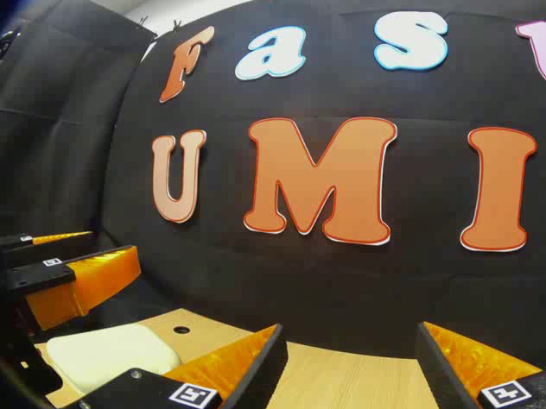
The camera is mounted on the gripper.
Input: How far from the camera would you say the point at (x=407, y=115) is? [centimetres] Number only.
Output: 49.8
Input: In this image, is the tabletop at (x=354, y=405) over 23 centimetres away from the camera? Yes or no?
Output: yes
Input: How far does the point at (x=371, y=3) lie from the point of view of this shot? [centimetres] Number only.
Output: 52.0
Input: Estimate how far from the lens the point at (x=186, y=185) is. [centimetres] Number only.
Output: 79.2
